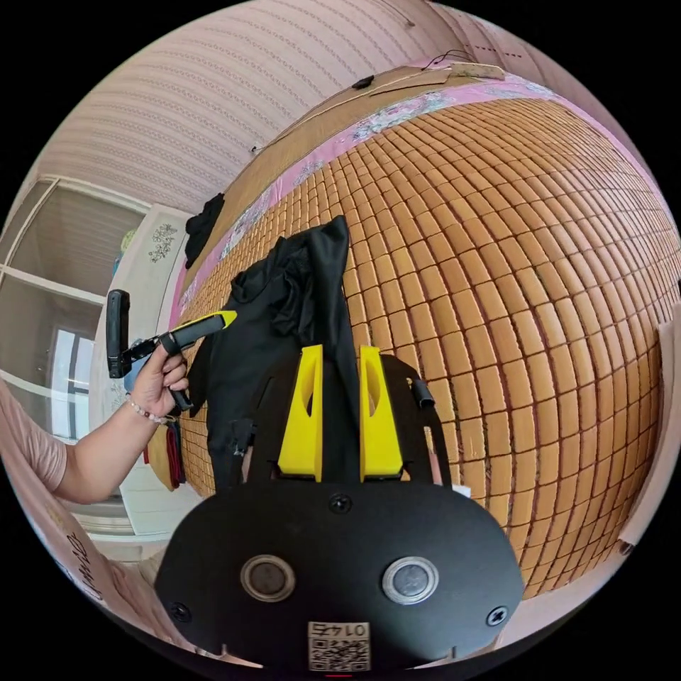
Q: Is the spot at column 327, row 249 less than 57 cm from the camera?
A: Yes
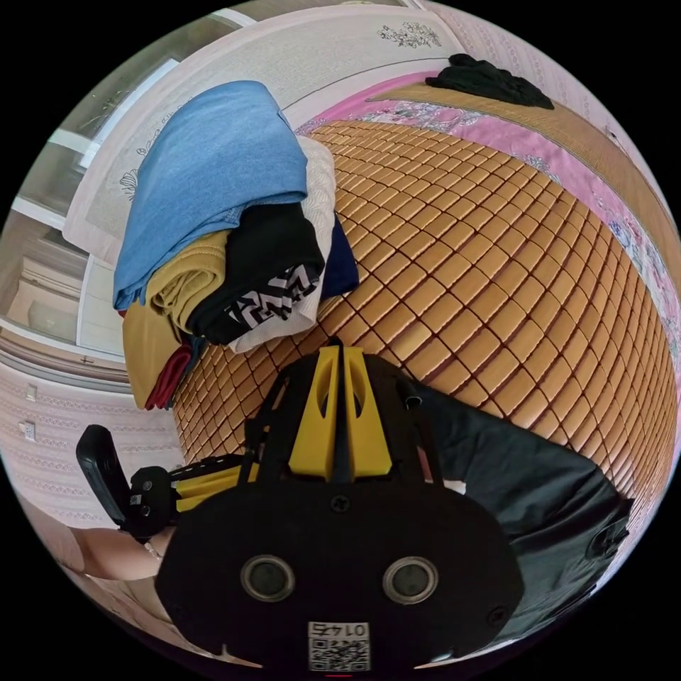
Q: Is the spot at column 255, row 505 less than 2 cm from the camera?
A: No
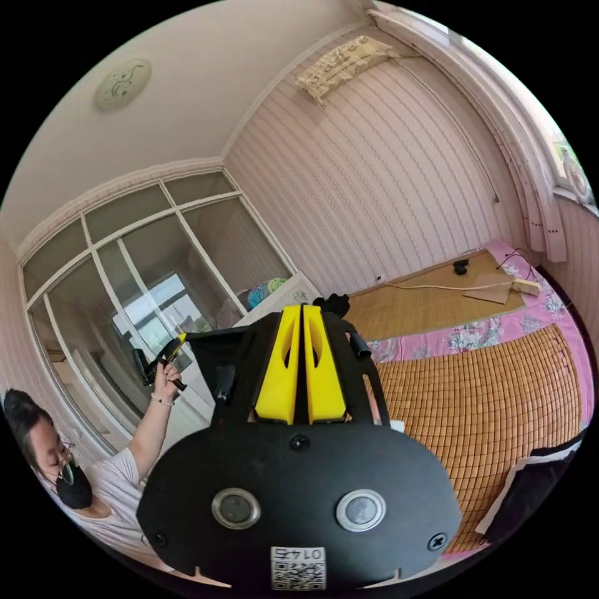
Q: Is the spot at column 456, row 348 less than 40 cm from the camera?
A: No
